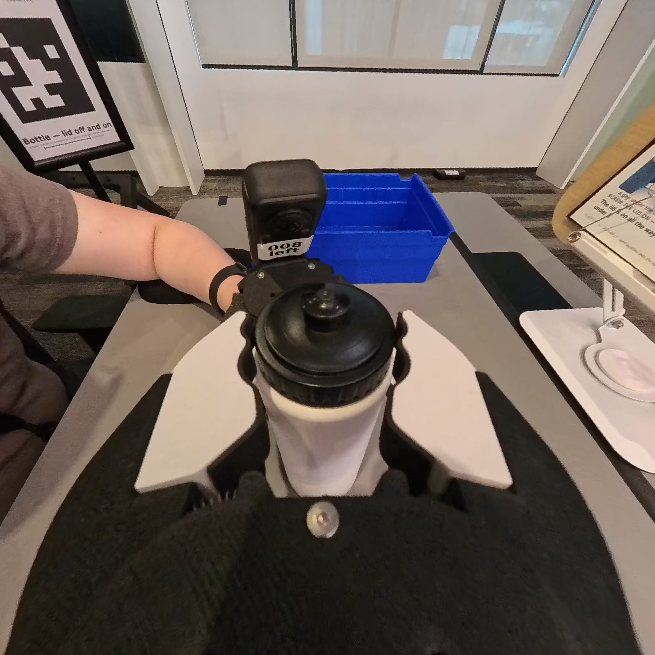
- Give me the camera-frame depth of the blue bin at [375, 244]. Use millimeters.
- 395 millimetres.
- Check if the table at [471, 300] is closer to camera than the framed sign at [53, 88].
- Yes.
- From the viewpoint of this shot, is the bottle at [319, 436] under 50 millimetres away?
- No.
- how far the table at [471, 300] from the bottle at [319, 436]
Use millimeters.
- 400 millimetres.
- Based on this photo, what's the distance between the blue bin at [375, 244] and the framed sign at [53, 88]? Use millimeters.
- 806 millimetres.
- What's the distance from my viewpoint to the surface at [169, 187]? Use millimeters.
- 2474 millimetres.
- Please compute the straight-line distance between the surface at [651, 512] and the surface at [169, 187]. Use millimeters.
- 3156 millimetres.
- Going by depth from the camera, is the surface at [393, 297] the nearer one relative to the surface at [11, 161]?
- Yes.
